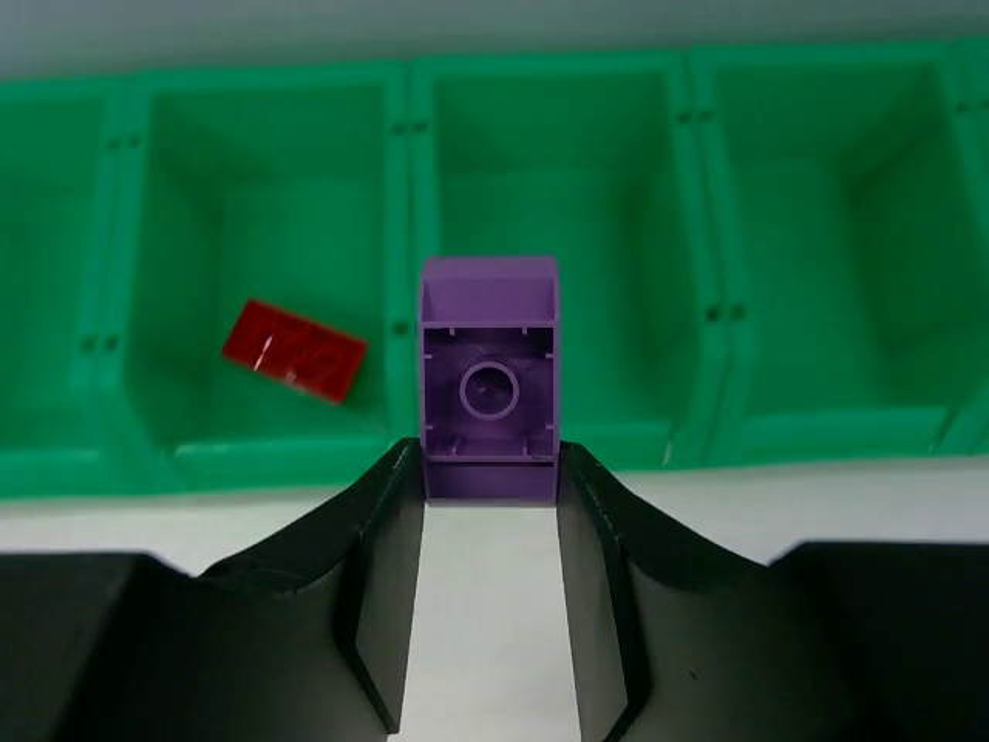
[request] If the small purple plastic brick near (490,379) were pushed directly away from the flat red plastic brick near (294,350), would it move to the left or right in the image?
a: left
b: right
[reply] b: right
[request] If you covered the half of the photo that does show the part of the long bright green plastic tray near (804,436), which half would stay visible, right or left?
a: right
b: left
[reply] b: left
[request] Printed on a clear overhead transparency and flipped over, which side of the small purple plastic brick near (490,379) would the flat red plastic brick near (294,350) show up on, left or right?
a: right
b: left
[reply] a: right
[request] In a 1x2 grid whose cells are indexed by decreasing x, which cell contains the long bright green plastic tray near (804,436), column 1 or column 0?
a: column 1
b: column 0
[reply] b: column 0
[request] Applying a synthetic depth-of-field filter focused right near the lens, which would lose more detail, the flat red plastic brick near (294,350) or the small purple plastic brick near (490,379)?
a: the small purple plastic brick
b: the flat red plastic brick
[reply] b: the flat red plastic brick
